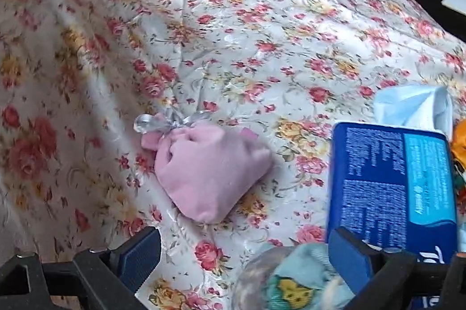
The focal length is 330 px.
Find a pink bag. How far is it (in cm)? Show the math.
Position in the image: (206, 165)
Opposite edges: (166, 192), (235, 129)
Apparent size = sqrt((235 - 166)^2 + (192 - 129)^2) = 93 px
Actual size: about 7.3 cm
Depth = focal length * actual size / apparent size = 330 * 7.3 / 93 = 25.9 cm
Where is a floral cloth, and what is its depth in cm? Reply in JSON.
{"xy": [14, 145], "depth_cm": 17.5}
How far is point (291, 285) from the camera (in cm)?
14.6
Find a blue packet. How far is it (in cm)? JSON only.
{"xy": [392, 195], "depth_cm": 19.7}
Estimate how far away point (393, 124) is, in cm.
27.4
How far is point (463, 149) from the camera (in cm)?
23.0
